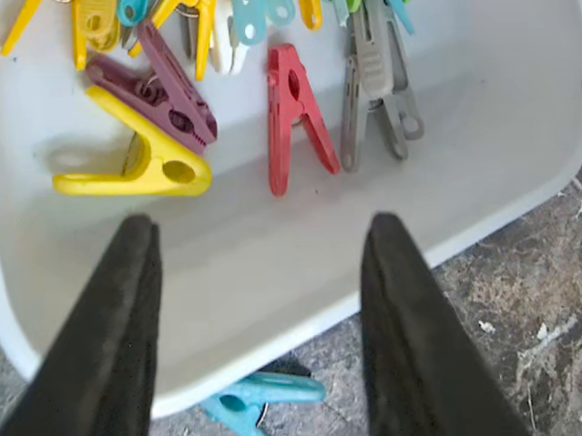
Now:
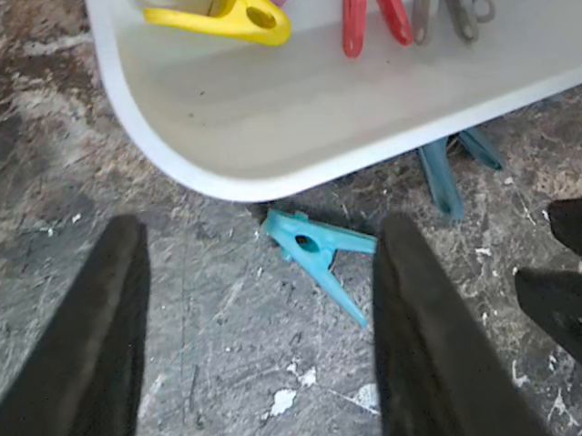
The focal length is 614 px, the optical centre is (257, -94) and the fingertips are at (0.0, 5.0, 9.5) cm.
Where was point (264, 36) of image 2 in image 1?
[183, 190]
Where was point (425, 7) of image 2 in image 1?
[353, 133]
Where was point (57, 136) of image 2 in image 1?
out of view
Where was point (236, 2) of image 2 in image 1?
[151, 158]
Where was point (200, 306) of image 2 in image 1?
out of view
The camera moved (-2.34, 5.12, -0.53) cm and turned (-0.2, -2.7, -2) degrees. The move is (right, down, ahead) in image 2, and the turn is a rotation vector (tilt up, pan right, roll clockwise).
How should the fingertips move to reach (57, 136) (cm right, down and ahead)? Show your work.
Match in image 1: out of view, so can't triangulate
Depth by eye ~ 21.9 cm
Right of the camera ~ -7.1 cm
Down from the camera ~ 7.7 cm
Offset = (right, down, depth) - fingertips = (-7.1, 7.7, 21.9) - (0.0, 5.0, 9.5) = (-7.1, 2.7, 12.4) cm
Between the fingers? no
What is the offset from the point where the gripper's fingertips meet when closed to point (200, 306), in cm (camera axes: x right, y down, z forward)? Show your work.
Match in image 1: out of view, so can't triangulate
Depth by eye ~ 22.7 cm
Right of the camera ~ -2.1 cm
Down from the camera ~ 13.9 cm
Offset = (right, down, depth) - fingertips = (-2.1, 13.9, 22.7) - (0.0, 5.0, 9.5) = (-2.1, 8.9, 13.2) cm
Between the fingers? no
